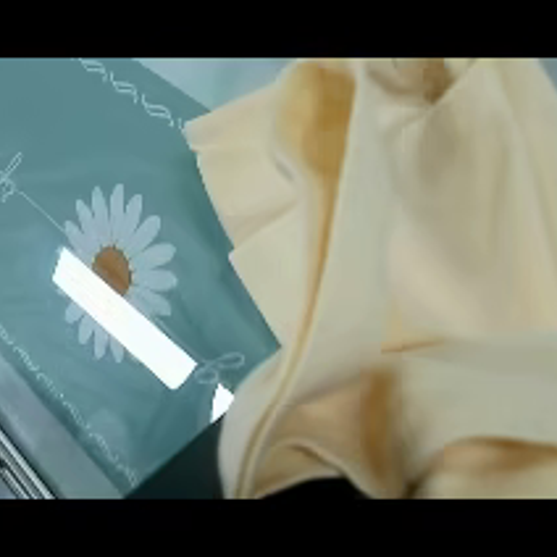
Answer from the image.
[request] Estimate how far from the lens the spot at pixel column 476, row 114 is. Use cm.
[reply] about 28.3 cm
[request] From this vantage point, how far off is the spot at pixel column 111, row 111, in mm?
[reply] about 412 mm
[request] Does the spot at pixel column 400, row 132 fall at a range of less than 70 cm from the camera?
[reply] yes
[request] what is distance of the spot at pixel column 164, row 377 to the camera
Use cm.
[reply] about 40.4 cm
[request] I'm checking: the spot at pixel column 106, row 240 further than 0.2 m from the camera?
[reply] yes
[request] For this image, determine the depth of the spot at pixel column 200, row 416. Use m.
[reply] about 0.390 m
